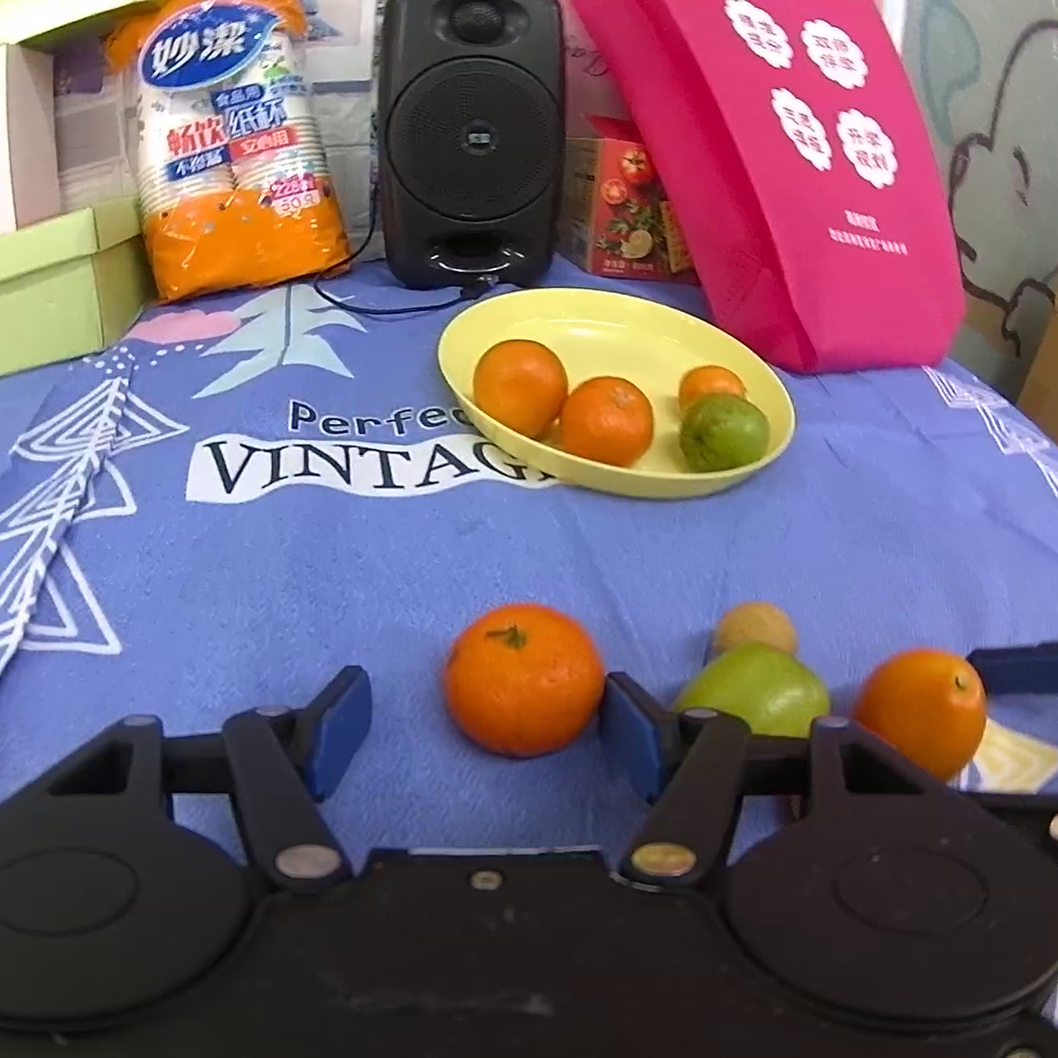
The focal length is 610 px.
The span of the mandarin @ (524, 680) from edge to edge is 3.7 centimetres.
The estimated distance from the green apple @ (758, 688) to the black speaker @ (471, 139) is 36.3 centimetres.
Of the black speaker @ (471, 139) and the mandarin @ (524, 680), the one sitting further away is the black speaker.
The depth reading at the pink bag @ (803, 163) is 32.3 centimetres.
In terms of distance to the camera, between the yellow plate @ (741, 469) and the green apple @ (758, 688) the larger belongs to the yellow plate.
